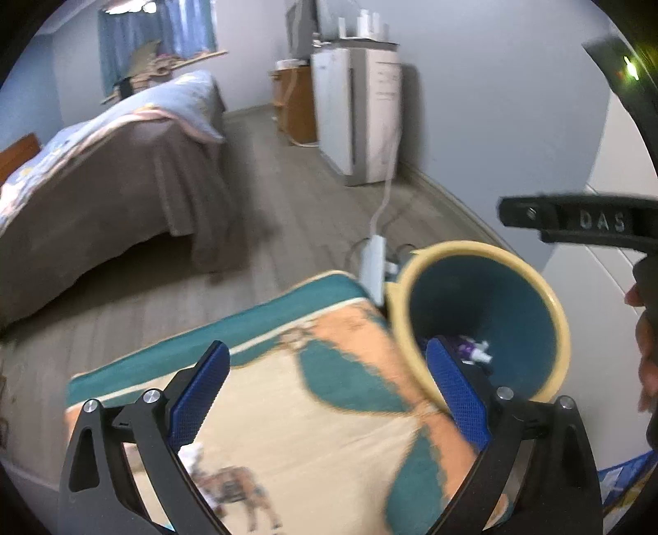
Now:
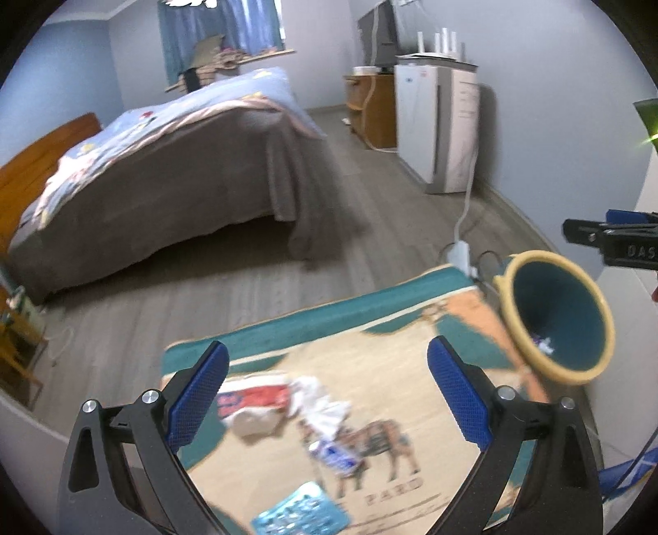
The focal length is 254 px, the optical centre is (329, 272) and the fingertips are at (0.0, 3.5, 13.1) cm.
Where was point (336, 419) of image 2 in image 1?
[190, 460]
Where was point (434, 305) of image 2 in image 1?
[297, 328]
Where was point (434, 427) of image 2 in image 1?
[294, 480]
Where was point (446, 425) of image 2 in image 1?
[310, 477]
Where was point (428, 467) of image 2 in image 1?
[292, 522]
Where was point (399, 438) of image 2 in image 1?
[254, 488]
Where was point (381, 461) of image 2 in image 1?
[238, 510]
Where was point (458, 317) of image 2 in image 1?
[330, 342]
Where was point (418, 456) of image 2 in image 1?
[277, 510]
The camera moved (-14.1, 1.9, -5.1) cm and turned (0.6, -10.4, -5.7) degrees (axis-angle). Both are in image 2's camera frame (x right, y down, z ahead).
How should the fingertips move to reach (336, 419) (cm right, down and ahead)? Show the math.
Same point in image 1: (190, 460)
Lens distortion: too large to triangulate
Estimated depth ≈ 25.6 cm
Right of the camera ≈ 0.8 cm
Down from the camera ≈ 16.9 cm
Offset = (right, down, depth) - fingertips = (0.8, 16.9, 25.6) - (0.0, 3.5, 13.1) = (0.8, 13.4, 12.5) cm
Would the fingertips close on that exact spot? no
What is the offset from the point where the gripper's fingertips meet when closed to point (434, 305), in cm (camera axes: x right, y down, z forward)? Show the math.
Same point in image 1: (297, 328)
Lens distortion: too large to triangulate
Estimated depth ≈ 34.2 cm
Right of the camera ≈ 15.1 cm
Down from the camera ≈ 4.8 cm
Offset = (right, down, depth) - fingertips = (15.1, 4.8, 34.2) - (0.0, 3.5, 13.1) = (15.1, 1.3, 21.1) cm
Would the fingertips close on that exact spot? no
